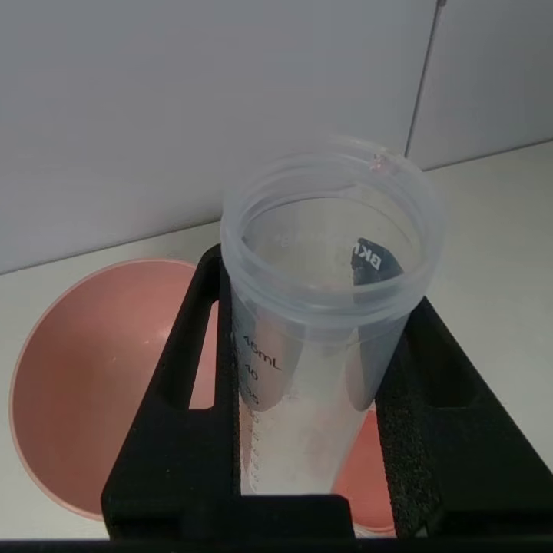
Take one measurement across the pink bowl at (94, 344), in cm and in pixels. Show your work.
True span ≈ 13.5 cm
Edge pixels: (41, 489), (126, 262)
Apparent span = √((126 − 41)² + (489 − 262)²) = 242 px
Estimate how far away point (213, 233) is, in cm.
40.9
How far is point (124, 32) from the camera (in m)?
0.243
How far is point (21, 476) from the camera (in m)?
0.347
